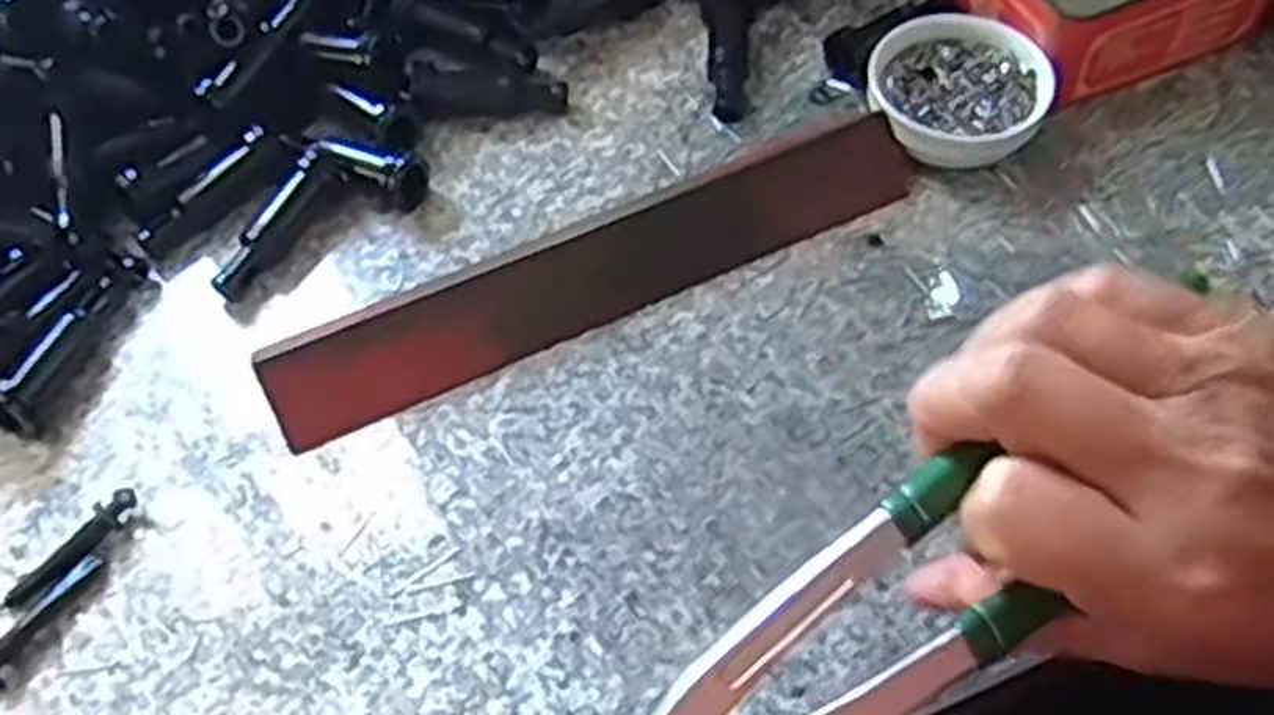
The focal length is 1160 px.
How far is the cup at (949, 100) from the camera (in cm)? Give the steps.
Endpoints: (865, 91), (1056, 91)
True span ≈ 7.8 cm
Span in the image = 1056 - 865 = 191 px
Depth = focal length * true span / span in the image = 1160 * 7.8 / 191 = 47.4 cm
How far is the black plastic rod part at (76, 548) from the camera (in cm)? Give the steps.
Endpoints: (9, 608), (134, 491)
True span ≈ 5.8 cm
Span in the image = sqrt((134 - 9)^2 + (608 - 491)^2) = 171 px
Depth = focal length * true span / span in the image = 1160 * 5.8 / 171 = 39.3 cm
